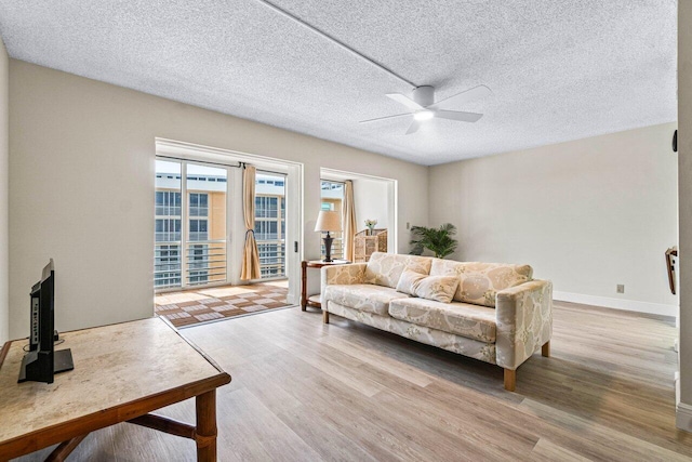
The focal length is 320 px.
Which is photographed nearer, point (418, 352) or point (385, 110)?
point (418, 352)

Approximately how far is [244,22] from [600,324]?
4.69 m

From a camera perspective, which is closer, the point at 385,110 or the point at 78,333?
the point at 78,333

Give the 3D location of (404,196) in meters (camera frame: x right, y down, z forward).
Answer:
(1.15, -0.68, 6.22)

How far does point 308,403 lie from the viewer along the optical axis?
2055 millimetres

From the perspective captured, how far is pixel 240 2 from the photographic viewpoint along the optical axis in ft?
6.31

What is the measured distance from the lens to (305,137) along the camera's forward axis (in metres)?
4.66

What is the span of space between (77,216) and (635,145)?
6.61 meters

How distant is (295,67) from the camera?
2.70 metres

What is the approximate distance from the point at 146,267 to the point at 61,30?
2.08 meters

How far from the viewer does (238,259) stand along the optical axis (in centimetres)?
622

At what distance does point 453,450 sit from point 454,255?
5.03 m

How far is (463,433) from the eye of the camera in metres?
1.75

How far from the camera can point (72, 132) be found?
9.44 ft

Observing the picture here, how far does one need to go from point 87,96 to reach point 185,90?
2.76 feet

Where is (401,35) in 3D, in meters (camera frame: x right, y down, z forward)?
(0.39, -1.36, 2.22)

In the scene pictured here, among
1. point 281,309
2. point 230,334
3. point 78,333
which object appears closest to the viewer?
point 78,333

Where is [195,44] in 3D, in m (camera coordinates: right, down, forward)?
(-1.12, -1.38, 2.37)

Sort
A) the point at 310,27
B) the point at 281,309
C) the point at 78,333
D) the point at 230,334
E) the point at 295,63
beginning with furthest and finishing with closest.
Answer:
the point at 281,309 → the point at 230,334 → the point at 295,63 → the point at 310,27 → the point at 78,333

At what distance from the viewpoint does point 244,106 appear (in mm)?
3609

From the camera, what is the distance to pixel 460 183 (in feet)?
20.4

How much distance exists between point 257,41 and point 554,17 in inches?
78.4

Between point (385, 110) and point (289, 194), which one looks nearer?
point (385, 110)
